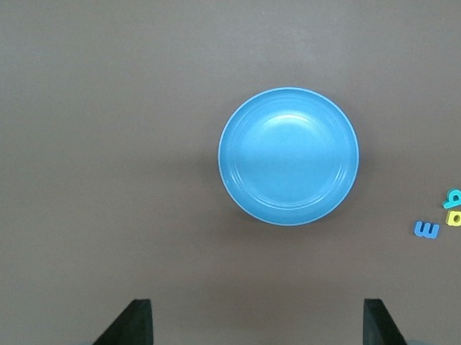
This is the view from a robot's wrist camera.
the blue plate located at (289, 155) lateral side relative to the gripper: Right
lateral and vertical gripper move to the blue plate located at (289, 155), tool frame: 2.1 cm to the right / 5.3 cm up
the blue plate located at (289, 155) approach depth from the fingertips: 36.4 cm
